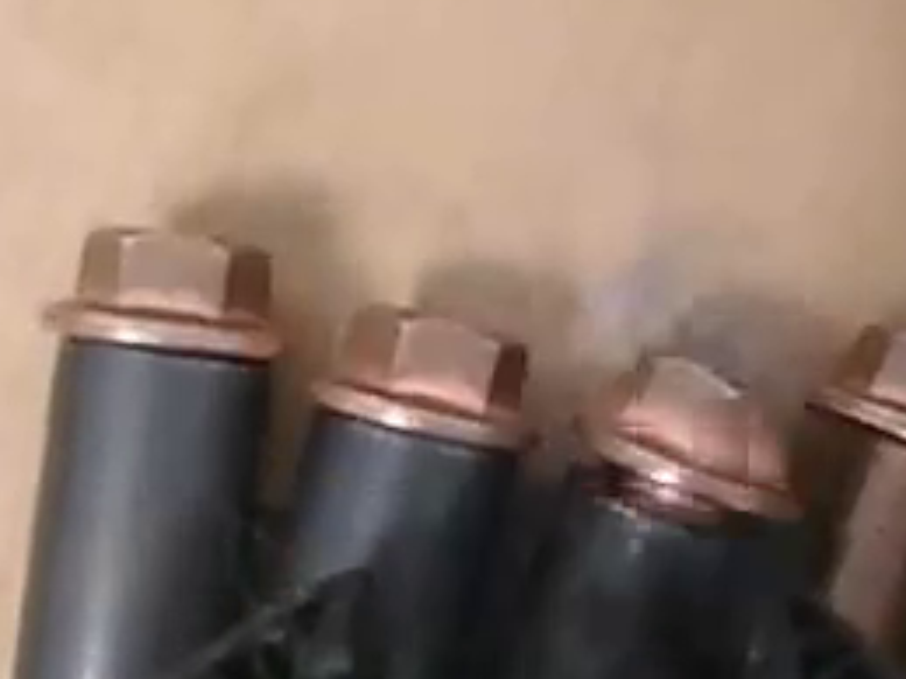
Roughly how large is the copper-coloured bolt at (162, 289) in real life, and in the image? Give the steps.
Real size ~ 1.7 cm
Endpoints: (79, 278), (270, 304)
Apparent size = sqrt((270 - 79)**2 + (304 - 278)**2) = 193 px
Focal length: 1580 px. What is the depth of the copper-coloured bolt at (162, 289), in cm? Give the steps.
Distance = focal length * real size / apparent size = 1580 * 1.7 / 193 = 13.9 cm
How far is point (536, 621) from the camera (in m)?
0.137
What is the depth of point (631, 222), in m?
0.155
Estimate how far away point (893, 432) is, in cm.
14.4
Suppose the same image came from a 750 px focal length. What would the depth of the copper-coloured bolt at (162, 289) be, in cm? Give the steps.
Distance = focal length * real size / apparent size = 750 * 1.7 / 193 = 6.6 cm
